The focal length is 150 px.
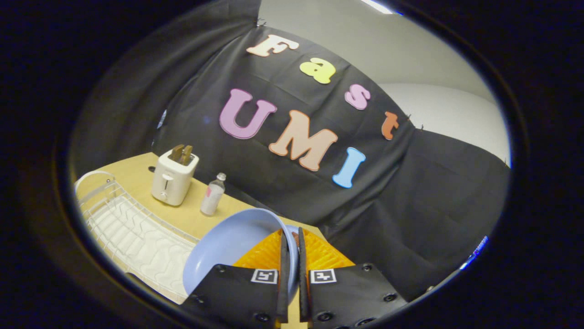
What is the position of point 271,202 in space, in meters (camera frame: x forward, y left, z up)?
(0.953, 0.151, -0.242)

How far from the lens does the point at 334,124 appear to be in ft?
3.129

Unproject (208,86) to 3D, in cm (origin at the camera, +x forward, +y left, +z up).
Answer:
(72.5, 57.5, 64.6)

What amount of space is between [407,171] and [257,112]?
4.302ft

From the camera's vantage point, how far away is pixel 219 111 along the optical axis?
0.784 metres

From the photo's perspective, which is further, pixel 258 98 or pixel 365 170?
pixel 365 170

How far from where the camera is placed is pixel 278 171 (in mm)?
926

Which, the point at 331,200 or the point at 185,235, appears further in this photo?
the point at 331,200

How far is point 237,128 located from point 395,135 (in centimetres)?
129.8

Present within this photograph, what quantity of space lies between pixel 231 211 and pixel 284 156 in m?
0.494

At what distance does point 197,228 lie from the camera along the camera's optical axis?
1.287 feet

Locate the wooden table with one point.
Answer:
(137, 176)

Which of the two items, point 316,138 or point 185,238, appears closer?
point 185,238

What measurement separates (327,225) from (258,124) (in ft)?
3.167

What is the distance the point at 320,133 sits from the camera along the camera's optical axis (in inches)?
37.04

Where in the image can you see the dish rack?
(132,233)

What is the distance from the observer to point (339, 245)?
1.094 metres

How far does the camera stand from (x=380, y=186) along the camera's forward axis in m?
1.096

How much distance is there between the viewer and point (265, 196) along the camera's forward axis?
3.077 feet
